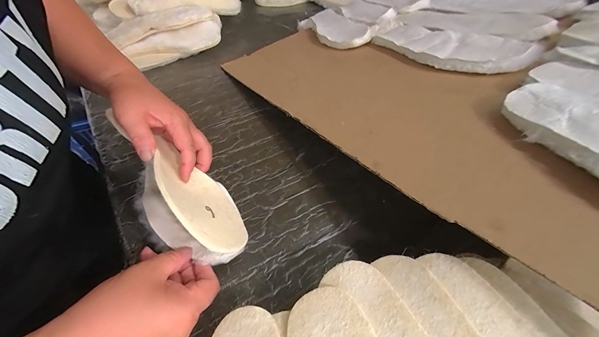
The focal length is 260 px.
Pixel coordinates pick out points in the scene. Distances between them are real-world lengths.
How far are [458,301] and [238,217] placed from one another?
23.4 cm

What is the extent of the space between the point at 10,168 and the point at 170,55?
50.2 centimetres

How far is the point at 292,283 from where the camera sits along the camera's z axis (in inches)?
11.31

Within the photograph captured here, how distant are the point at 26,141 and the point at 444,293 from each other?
351 millimetres

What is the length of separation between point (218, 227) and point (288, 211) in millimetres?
103

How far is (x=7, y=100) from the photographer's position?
0.185 m

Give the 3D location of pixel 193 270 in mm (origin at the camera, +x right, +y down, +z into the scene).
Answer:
(-110, 106, 268)

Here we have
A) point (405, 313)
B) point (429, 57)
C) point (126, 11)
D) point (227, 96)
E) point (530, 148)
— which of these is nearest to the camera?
point (405, 313)

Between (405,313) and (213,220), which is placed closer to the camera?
(405,313)

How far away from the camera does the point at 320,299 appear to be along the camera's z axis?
219 mm

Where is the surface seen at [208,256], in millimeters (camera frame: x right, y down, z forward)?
(-93, 90, 263)

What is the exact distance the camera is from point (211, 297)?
237 mm

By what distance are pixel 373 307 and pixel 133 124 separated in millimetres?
299

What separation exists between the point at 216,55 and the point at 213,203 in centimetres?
48.2

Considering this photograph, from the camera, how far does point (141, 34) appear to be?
0.575m

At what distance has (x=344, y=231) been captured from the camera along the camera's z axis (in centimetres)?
33.2

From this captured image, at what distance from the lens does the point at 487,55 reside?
1.162 ft

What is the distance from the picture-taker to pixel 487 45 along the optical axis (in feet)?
1.234

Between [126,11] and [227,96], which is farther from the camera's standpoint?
[126,11]

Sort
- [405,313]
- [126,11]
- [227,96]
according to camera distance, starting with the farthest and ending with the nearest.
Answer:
[126,11]
[227,96]
[405,313]

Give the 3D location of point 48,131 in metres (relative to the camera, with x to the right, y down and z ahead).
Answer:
(-0.211, -0.031, 0.215)

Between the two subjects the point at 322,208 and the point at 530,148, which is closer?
the point at 530,148

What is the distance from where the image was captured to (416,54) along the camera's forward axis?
415 millimetres
